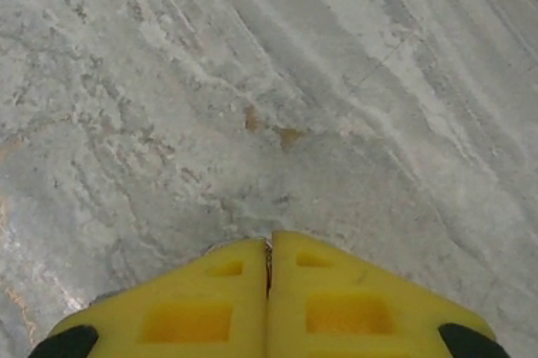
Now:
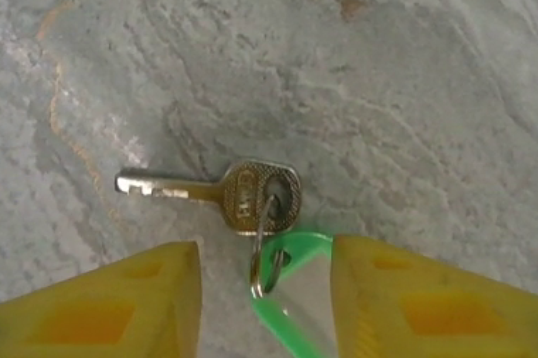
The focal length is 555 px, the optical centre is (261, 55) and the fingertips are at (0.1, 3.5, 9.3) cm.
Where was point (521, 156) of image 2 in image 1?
[471, 283]
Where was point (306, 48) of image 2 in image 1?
[249, 180]
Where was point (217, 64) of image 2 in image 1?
[162, 199]
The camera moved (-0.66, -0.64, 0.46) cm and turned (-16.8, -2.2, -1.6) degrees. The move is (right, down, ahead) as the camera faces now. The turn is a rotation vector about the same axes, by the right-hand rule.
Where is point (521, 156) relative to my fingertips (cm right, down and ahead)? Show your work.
Match in image 1: (471, 283)
Lens distortion: small
Without the rotation = (471, 283) rotated by (16.8, 2.2, 1.6) degrees = (476, 116)
Disparity in x = 476 - 521 = -45 px
Pixels from centre = 476 - 261 = 215 px
Depth = (focal length * move right - pixels from centre * move ahead) / disparity = (555 * (-0.66) - 215 * 0.46) / (-45) = (-366.3 - 98.9) / (-45) = -465.2 / (-45) = 10.3 cm
Right of the camera = (x - centre x) * depth / focal length = (521 - 261) * 10.3 / 555 = 4.8 cm
Down from the camera = (y - centre y) * depth / focal length = (156 - 55) * 10.3 / 555 = 1.9 cm
From the fingertips = (right, down, depth) - fingertips = (4.8, 1.9, 10.3) - (0.1, 3.5, 9.3) = (4.7, -1.6, 1.0) cm
Between the fingers? no
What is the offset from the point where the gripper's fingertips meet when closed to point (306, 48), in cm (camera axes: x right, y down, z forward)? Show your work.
Match in image 1: (249, 180)
Lens distortion: small
Without the rotation = (249, 180) rotated by (16.8, 2.2, 1.6) degrees = (269, 15)
Disparity in x = 269 - 306 = -37 px
Pixels from centre = 269 - 261 = 8 px
Depth = (focal length * move right - pixels from centre * move ahead) / disparity = (555 * (-0.66) - 8 * 0.46) / (-37) = (-366.3 - 3.68) / (-37) = -369.98 / (-37) = 10.0 cm
Right of the camera = (x - centre x) * depth / focal length = (306 - 261) * 10.0 / 555 = 0.8 cm
Down from the camera = (y - centre y) * depth / focal length = (48 - 55) * 10.0 / 555 = -0.1 cm
From the fingertips = (right, down, depth) - fingertips = (0.8, -0.1, 10.0) - (0.1, 3.5, 9.3) = (0.7, -3.6, 0.7) cm
Between the fingers? no
